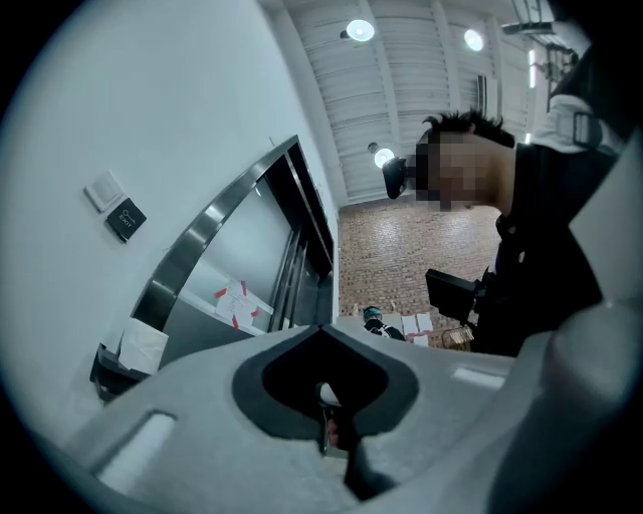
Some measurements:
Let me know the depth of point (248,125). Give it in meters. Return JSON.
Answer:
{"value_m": 0.79}
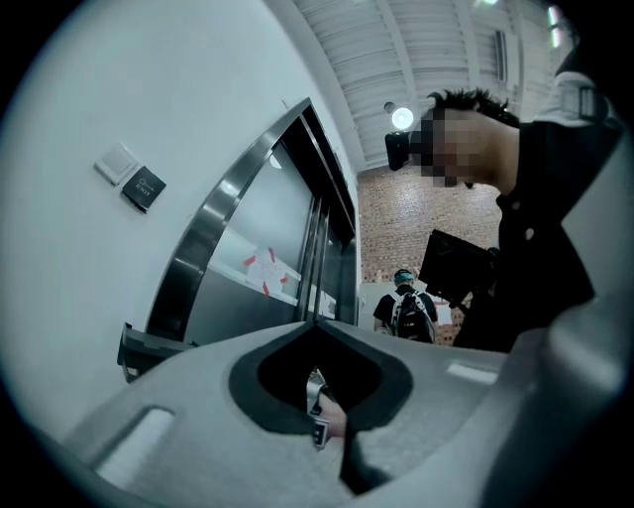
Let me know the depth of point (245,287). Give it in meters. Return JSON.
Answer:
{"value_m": 0.72}
